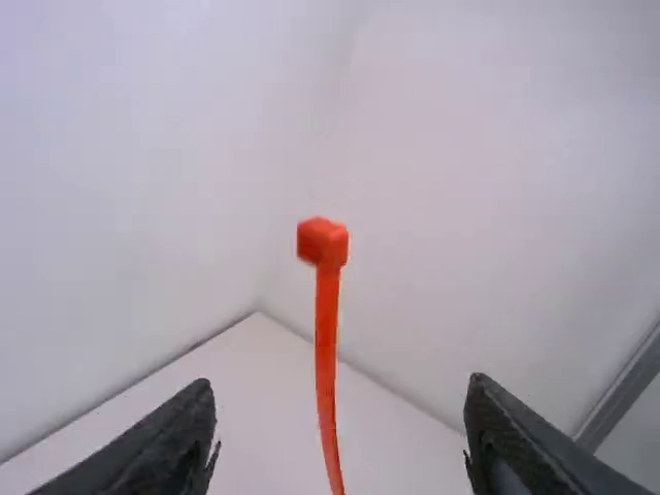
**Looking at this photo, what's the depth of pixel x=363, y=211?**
about 93 cm

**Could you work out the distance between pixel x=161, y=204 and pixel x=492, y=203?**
about 63 cm

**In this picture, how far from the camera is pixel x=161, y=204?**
about 56 cm

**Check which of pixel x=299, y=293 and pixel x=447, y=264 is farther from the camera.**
pixel x=299, y=293

